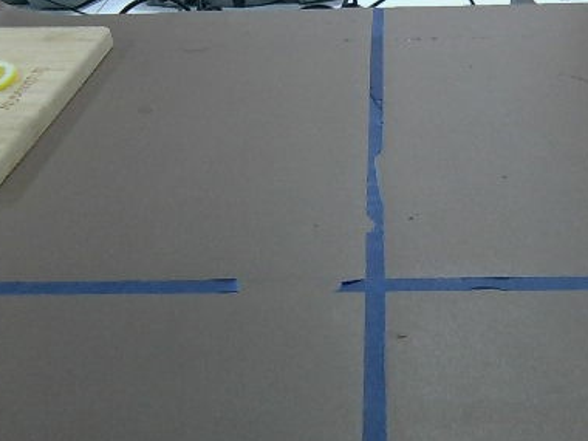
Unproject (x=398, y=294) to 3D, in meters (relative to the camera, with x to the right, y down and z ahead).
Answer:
(0.053, 0.038, 0.358)

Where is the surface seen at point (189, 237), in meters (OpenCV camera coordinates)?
(-0.059, 0.010, 0.411)

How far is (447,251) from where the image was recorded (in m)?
0.383

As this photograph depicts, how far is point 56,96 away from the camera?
539mm

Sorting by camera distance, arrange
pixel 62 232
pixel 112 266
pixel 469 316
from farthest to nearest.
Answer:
pixel 62 232
pixel 112 266
pixel 469 316

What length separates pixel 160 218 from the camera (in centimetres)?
42.8

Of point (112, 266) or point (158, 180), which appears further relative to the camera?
point (158, 180)

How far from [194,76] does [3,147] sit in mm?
167

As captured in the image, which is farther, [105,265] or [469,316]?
[105,265]

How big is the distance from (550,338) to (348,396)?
10.0 centimetres

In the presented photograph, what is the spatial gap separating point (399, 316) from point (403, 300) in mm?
12

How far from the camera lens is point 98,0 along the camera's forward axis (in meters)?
1.063

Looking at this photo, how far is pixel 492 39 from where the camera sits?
0.609 metres

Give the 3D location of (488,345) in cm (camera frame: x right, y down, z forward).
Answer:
(9.0, 5.8, 32.4)

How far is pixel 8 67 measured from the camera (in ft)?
1.873

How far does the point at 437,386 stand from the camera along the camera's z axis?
30.7 centimetres

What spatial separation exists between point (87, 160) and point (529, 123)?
0.302m

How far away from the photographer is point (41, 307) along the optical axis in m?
0.373

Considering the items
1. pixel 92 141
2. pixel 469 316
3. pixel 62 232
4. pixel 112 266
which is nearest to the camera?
pixel 469 316

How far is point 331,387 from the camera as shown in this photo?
0.312 m

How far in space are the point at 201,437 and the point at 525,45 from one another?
0.447m

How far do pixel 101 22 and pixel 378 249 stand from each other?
0.433 m
